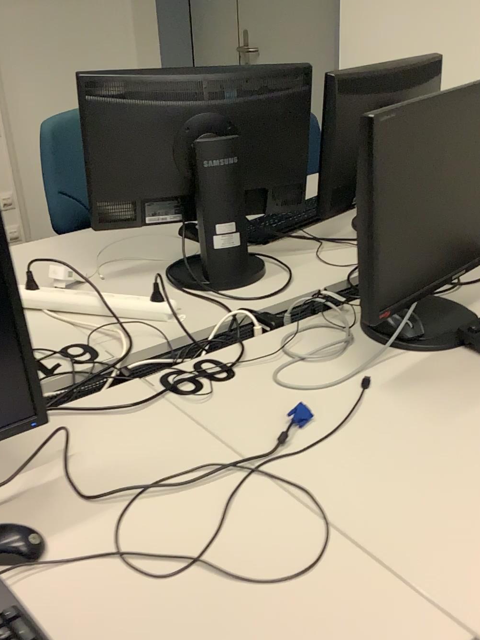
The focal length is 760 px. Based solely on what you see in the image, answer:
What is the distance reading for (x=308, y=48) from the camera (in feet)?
11.1

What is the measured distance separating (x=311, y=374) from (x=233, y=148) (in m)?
0.61

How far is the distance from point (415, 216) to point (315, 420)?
1.38 ft

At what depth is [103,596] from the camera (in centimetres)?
95

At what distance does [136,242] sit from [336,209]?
552 millimetres

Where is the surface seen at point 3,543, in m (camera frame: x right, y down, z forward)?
(-0.32, 0.30, 1.02)

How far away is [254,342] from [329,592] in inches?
27.7

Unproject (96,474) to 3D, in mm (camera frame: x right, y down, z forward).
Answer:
(-221, 239, 1174)

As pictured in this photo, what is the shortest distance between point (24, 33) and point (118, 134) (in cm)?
253

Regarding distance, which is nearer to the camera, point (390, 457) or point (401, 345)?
point (390, 457)

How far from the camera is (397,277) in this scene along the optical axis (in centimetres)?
142

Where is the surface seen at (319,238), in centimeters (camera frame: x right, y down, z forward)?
(22, -23, 211)

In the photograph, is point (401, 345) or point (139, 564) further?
point (401, 345)

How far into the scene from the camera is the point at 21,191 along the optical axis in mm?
4108

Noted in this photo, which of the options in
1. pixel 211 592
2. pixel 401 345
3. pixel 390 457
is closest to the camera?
pixel 211 592

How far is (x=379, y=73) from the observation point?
2058mm

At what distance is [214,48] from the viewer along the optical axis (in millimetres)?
3977

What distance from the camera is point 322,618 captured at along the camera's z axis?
896 mm

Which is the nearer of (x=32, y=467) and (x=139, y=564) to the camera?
(x=139, y=564)

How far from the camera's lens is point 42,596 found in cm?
95

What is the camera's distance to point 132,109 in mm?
1730

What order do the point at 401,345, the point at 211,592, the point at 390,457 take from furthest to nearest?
the point at 401,345 > the point at 390,457 > the point at 211,592

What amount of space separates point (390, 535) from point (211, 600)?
26 cm
